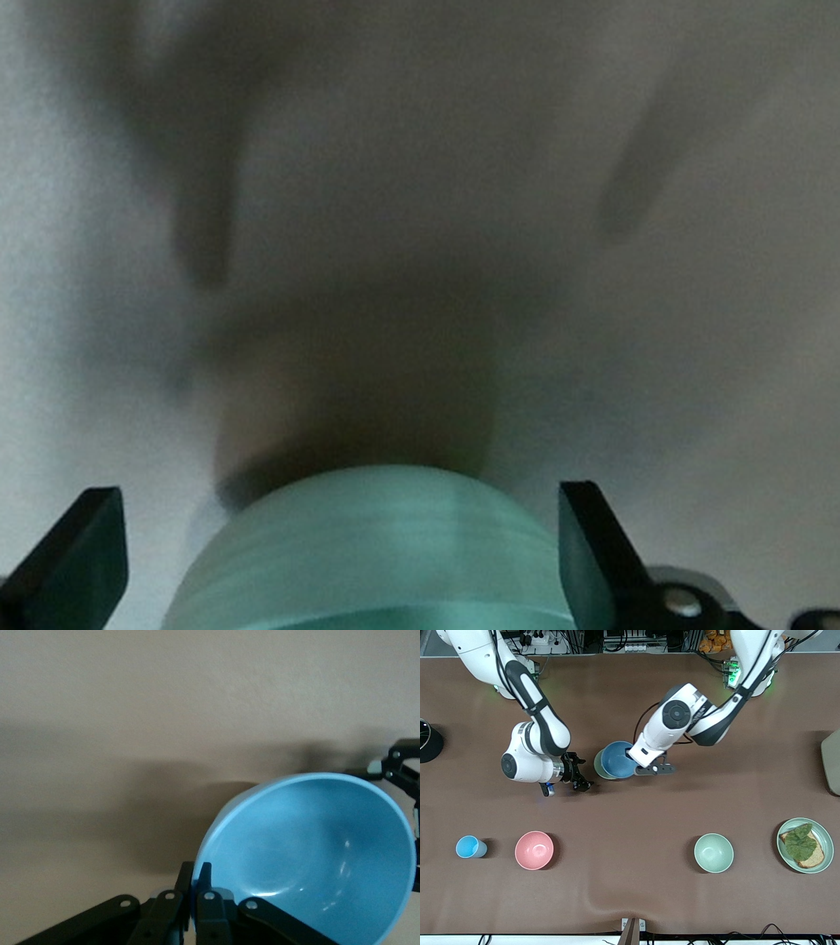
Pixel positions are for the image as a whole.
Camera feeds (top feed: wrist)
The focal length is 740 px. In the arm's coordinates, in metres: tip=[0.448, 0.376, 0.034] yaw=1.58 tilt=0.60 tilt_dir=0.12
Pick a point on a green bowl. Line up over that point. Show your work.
Green bowl: at (352, 581)
Spot straight below the gripper: (340, 360)
Gap right in the image ≈ 0.000 m
Gap up in the image ≈ -0.012 m
Image right, in the arm's axes = (cos(yaw), sin(yaw)) = (cos(1.58), sin(1.58)) = (-0.009, 1.000)
Image up, in the arm's axes = (-sin(yaw), cos(yaw)) = (-1.000, -0.009)
Move = gap right × image right + gap up × image up = 0.000 × (-0.009, 1.000) + (-0.012) × (-1.000, -0.009) = (0.012, 0.000) m
New position = tip + move = (0.448, 0.376) + (0.012, 0.000) = (0.460, 0.376) m
Length of the move = √(0.012² + 0.000²) = 0.012 m
Lined up to begin with (within 0.02 m)? 0.012 < 0.02, so yes
